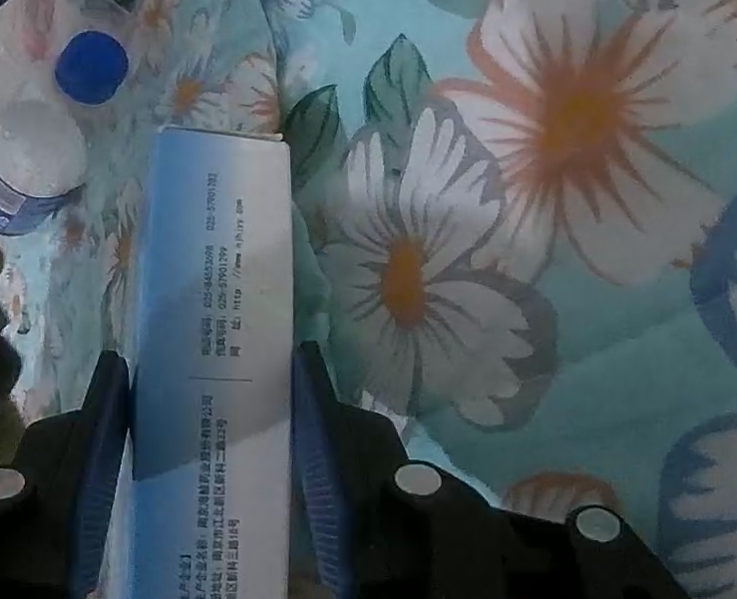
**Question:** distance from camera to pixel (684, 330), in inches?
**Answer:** 3.3 in

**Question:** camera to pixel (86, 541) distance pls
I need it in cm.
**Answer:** 7.2 cm

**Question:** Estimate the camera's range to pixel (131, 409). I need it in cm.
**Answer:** 10.9 cm

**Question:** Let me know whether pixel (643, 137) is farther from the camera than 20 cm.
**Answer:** no

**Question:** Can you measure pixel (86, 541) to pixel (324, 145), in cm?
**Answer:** 11.4 cm

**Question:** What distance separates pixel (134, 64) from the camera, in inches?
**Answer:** 10.4 in

